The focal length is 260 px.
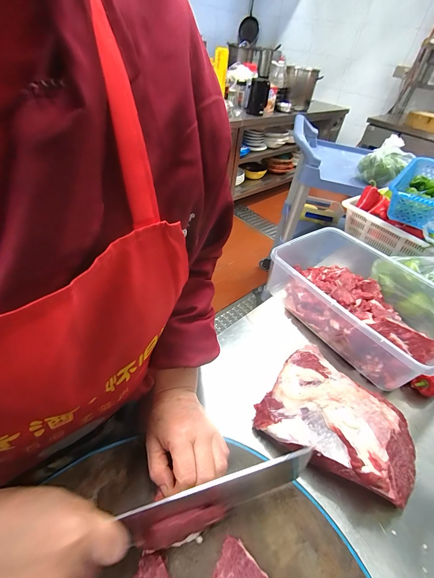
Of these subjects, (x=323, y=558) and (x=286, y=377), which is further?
(x=286, y=377)

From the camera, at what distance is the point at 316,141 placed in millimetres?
1252

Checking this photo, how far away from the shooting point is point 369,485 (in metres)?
0.316

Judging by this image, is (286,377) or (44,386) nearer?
(44,386)

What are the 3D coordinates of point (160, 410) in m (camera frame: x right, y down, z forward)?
(-0.063, 0.136, 0.295)

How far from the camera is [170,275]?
0.726 ft

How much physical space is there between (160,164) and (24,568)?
0.875 ft

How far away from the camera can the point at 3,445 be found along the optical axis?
0.596ft

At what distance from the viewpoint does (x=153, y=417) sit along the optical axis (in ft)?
0.972

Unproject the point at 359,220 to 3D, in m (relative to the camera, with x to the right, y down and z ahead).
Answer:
(0.407, -0.197, 0.753)

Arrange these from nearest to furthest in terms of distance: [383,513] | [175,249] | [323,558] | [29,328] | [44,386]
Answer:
[29,328] → [44,386] → [175,249] → [323,558] → [383,513]

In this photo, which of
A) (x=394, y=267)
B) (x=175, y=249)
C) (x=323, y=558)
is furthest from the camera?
(x=394, y=267)

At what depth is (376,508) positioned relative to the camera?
1.116ft

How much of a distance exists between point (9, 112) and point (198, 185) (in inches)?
4.55

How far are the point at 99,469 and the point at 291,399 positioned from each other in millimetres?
253

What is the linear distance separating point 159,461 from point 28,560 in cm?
12.4

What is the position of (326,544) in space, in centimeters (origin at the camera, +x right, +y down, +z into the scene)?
(10.8, 25.3, 26.1)

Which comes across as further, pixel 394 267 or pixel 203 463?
pixel 394 267

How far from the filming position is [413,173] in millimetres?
756

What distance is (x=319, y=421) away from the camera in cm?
35.6

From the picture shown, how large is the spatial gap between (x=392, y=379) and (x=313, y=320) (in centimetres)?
15.7

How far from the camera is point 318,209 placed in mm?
1499

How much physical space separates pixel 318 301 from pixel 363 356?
0.415 ft
